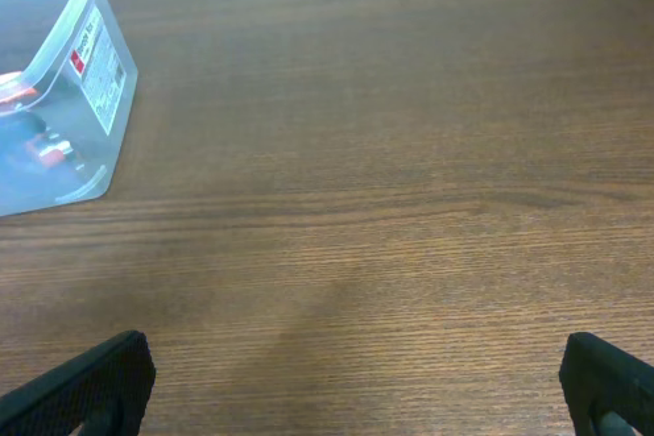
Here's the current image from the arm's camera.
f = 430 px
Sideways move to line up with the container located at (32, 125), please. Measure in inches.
7.4 inches to the left
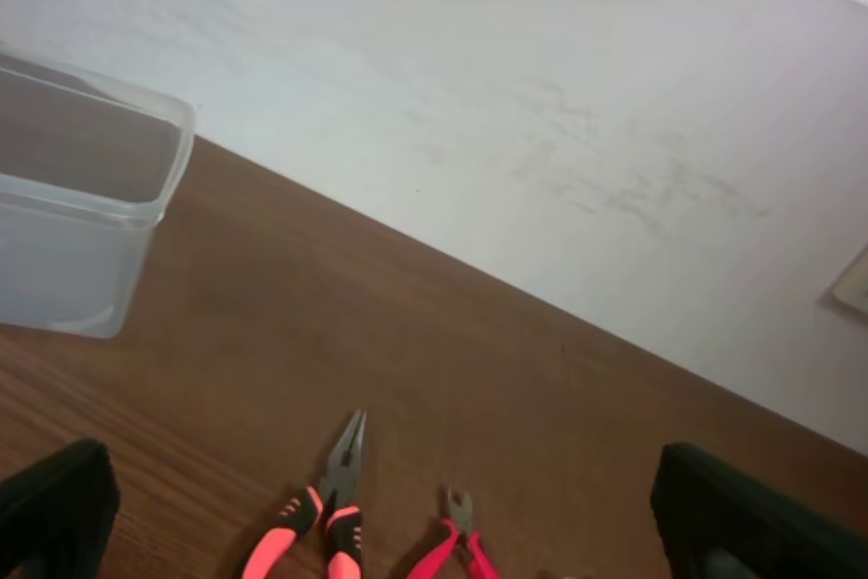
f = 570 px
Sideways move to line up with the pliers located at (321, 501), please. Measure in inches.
1.3 inches to the left
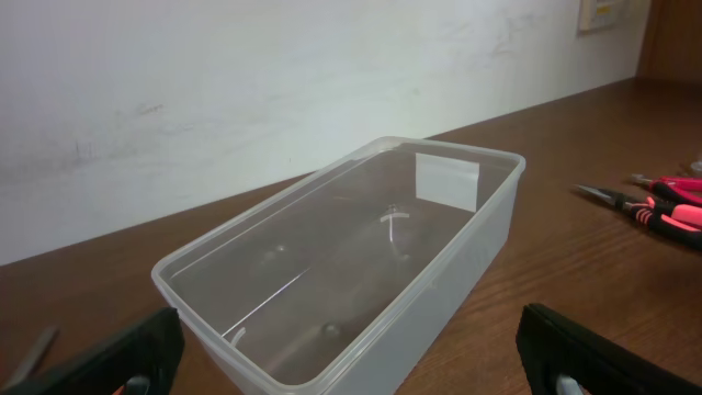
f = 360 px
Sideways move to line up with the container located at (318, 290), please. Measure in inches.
1.4 inches to the left
